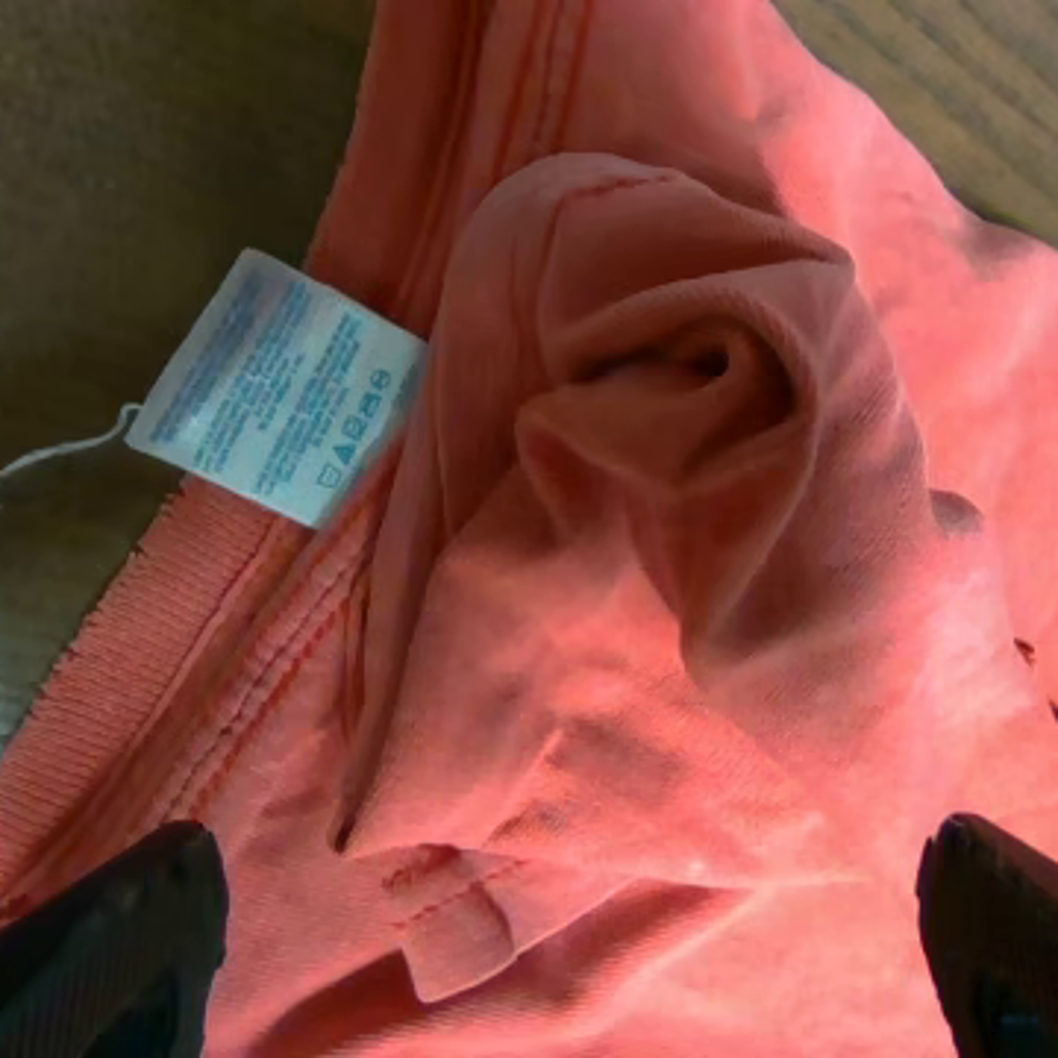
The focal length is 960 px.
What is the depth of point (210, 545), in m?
0.138
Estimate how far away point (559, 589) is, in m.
0.133
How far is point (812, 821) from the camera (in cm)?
14.9
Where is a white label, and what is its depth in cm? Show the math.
Pixel: (277, 407)
Endpoints: (229, 488), (340, 294)
Apparent size = √((340 − 229)² + (488 − 294)²) = 224 px
Physical size ≈ 3.2 cm
Distance = focal length × physical size / apparent size = 960 × 3.2 / 224 = 13.7 cm
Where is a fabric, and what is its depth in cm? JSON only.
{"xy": [812, 562], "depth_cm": 12.9}
